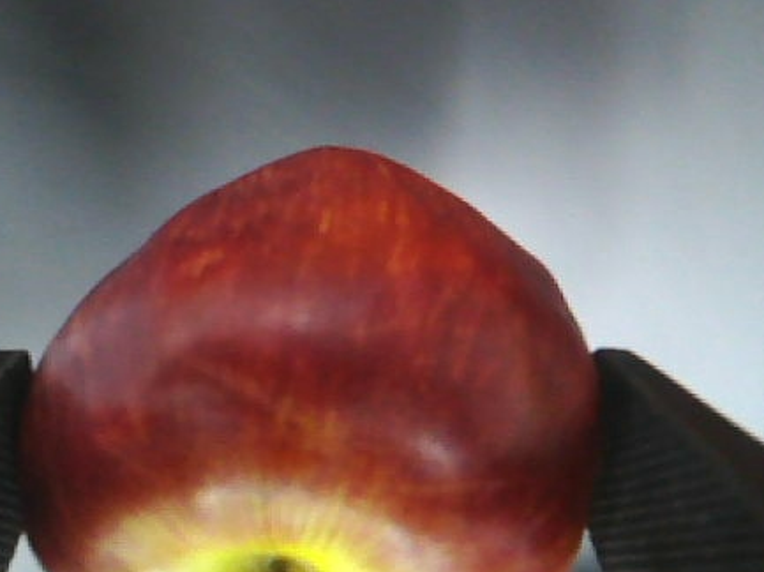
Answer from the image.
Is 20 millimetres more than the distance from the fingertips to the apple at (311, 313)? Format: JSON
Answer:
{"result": false}
